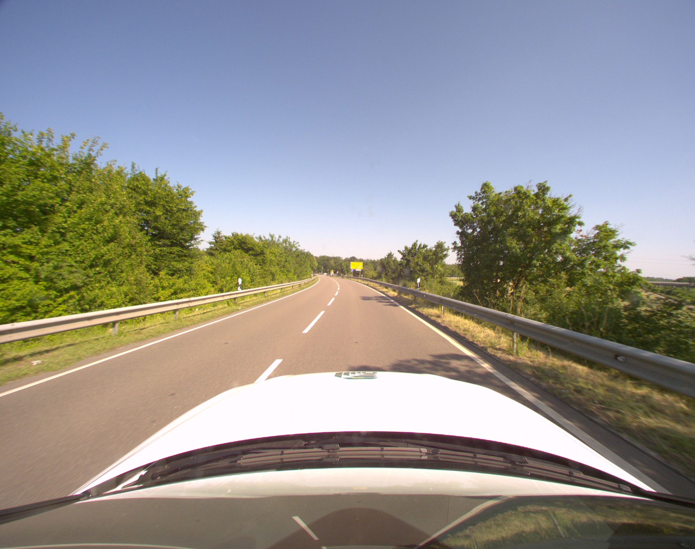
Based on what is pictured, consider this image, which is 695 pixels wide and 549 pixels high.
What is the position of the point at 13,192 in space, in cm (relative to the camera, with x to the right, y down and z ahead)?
(-819, -192, 628)

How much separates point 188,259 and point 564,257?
54.2 feet

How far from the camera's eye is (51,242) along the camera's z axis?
6.87 metres

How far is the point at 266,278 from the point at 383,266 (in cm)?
2601

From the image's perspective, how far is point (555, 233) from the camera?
8187 mm

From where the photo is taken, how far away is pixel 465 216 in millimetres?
12836

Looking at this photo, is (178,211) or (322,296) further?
(322,296)

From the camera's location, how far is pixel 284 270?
3350 cm

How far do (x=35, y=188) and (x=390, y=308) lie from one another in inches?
442

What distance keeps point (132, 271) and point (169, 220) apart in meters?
2.67

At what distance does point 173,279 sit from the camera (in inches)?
437

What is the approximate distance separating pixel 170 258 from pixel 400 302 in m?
11.0

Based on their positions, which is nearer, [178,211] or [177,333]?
[177,333]

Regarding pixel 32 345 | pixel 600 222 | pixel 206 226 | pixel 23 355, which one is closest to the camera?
pixel 23 355

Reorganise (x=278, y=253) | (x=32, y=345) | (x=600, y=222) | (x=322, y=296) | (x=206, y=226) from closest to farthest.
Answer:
(x=32, y=345), (x=600, y=222), (x=206, y=226), (x=322, y=296), (x=278, y=253)

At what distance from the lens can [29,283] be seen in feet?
20.8

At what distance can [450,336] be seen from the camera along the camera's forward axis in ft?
20.0

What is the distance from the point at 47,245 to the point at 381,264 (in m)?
44.2

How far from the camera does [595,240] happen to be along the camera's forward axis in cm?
799

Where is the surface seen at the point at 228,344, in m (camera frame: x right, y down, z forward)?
(-2.74, 1.56, 5.75)

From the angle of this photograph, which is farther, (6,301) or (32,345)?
(32,345)

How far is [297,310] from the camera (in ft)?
36.2

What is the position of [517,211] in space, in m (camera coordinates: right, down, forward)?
(5.96, -2.19, 9.38)
